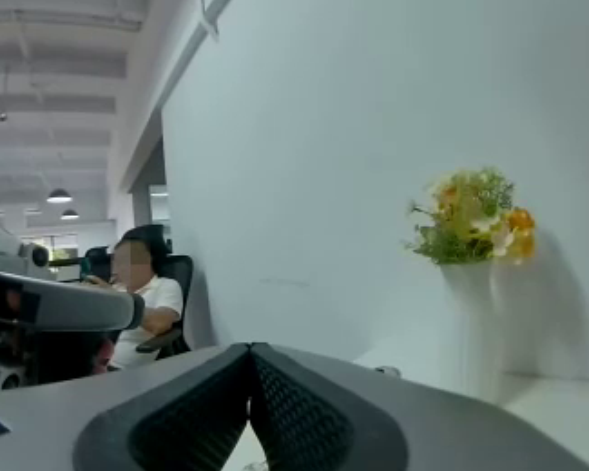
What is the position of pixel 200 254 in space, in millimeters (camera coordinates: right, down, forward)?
(-508, 111, 1430)

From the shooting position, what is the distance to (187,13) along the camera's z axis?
3.621 ft

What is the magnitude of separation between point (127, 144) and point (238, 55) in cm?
260.0

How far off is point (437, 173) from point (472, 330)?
27.9cm

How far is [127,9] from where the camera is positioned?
165.0cm

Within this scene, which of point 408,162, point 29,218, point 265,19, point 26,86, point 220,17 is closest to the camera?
point 408,162

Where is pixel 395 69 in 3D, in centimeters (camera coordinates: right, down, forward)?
(22.0, -33.4, 49.7)

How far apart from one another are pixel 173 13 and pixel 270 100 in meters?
1.26

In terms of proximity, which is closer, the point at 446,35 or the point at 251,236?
the point at 446,35

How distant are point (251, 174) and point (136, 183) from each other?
14.274 ft

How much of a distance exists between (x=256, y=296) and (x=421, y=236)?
0.76 m

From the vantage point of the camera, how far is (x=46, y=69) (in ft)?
6.64

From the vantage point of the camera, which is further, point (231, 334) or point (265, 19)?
point (231, 334)

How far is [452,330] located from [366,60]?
55.5 cm

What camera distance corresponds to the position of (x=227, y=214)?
1133 millimetres

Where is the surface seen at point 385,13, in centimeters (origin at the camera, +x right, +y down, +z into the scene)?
(21.5, -47.1, 47.7)

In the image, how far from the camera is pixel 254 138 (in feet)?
3.00

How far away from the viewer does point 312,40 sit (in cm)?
64.2

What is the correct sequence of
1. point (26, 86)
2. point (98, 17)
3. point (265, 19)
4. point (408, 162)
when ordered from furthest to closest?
point (26, 86) > point (98, 17) > point (265, 19) > point (408, 162)

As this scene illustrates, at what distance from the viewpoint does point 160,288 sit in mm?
1160

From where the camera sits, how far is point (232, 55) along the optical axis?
0.95m

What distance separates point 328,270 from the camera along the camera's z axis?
2.412 feet

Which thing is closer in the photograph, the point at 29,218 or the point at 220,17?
the point at 220,17
